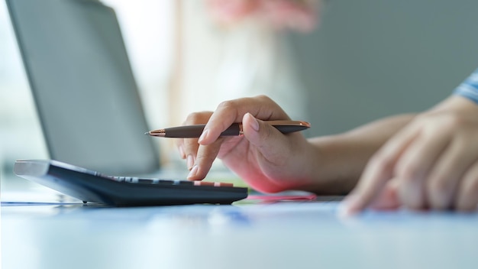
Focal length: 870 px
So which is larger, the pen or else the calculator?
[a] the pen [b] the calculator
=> b
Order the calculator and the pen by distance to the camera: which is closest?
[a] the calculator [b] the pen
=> a
